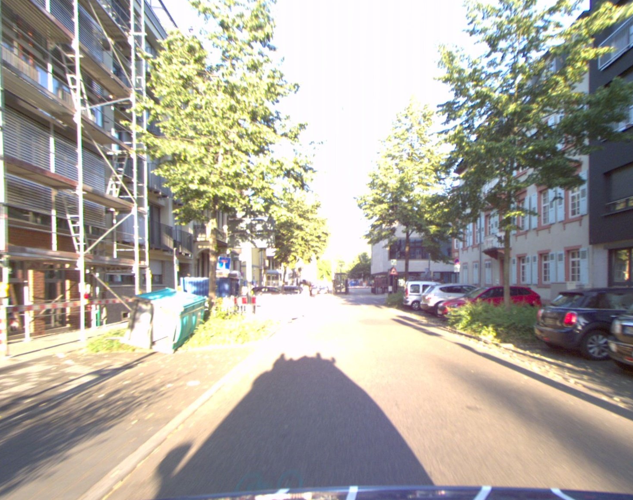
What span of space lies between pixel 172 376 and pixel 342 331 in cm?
706

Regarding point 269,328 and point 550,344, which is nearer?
point 550,344

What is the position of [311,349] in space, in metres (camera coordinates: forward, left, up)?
(10.17, 0.08, -2.63)

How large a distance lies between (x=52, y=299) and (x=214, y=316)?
6.78 meters

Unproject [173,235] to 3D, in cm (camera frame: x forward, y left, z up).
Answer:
(2325, 789, 69)

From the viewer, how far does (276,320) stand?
16.1 metres

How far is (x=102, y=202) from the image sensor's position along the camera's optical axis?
13.1 metres

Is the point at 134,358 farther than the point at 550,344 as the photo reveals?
Yes

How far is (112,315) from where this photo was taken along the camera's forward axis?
1670cm

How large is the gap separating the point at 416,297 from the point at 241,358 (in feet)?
51.8

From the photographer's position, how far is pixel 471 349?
9.56 meters

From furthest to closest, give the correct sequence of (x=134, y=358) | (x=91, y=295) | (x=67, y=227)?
(x=91, y=295), (x=67, y=227), (x=134, y=358)

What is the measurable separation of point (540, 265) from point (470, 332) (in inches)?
443

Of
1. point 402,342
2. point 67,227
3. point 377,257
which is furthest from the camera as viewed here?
point 377,257

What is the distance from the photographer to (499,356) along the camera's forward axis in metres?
8.55

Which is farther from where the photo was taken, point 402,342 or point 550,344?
point 402,342

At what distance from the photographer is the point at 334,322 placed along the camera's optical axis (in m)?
17.1

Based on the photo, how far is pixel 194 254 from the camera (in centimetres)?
2651

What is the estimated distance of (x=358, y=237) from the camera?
1039 inches

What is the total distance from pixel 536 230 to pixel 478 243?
873 centimetres

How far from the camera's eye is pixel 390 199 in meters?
25.8

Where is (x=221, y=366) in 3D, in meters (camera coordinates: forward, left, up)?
(8.34, 1.97, -2.48)

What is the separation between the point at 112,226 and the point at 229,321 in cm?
727
